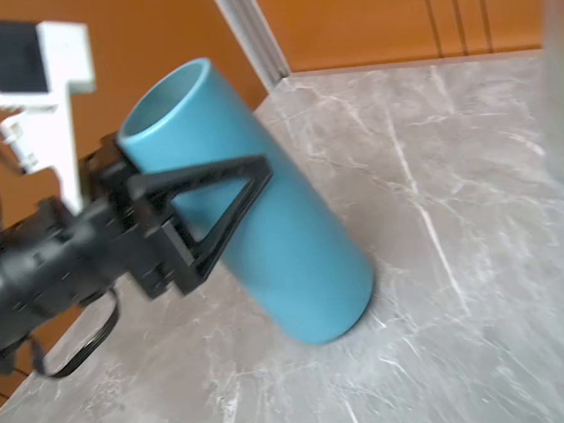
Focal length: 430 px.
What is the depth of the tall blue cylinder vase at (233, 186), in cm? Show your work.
Actual span ≈ 22.1 cm
Endpoints: (152, 88), (350, 327)
Span in the image = √((350 − 152)² + (327 − 88)²) = 310 px
Depth = focal length × actual span ÷ span in the image = 430 × 22.1 ÷ 310 = 30.7 cm
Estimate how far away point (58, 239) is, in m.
0.236
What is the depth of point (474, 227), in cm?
38.0
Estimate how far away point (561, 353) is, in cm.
28.5
